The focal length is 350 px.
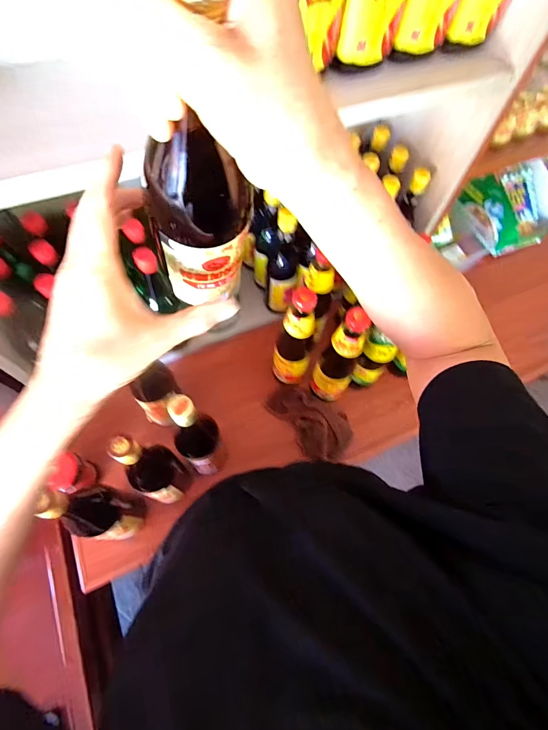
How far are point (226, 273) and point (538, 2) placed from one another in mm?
564

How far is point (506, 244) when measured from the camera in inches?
35.73

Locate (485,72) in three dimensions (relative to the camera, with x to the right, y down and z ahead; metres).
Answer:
(0.317, -0.438, 0.525)

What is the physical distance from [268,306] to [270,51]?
0.667 meters

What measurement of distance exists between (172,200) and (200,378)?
598 millimetres

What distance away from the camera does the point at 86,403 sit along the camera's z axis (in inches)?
8.84

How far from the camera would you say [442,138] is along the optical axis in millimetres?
633

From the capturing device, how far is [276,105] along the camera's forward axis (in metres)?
0.137

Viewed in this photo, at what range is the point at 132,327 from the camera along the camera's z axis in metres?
0.222

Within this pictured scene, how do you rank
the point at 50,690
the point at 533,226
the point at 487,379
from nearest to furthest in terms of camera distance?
the point at 487,379, the point at 50,690, the point at 533,226

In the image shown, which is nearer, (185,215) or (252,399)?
(185,215)

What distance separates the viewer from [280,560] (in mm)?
264

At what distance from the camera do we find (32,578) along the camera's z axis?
613 millimetres

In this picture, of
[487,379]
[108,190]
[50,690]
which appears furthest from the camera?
[50,690]

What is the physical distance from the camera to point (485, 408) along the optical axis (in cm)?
26.9

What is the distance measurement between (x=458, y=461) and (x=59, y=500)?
1.312 feet

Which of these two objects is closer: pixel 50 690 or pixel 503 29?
pixel 503 29

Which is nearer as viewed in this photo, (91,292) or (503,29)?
(91,292)

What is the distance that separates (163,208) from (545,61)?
916 mm

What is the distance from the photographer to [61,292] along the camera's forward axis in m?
0.223

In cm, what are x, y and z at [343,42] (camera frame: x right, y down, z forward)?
(8.6, -39.7, 43.1)

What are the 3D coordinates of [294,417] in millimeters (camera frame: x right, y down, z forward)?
(42, 108, 714)

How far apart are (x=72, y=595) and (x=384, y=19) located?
99.3 cm
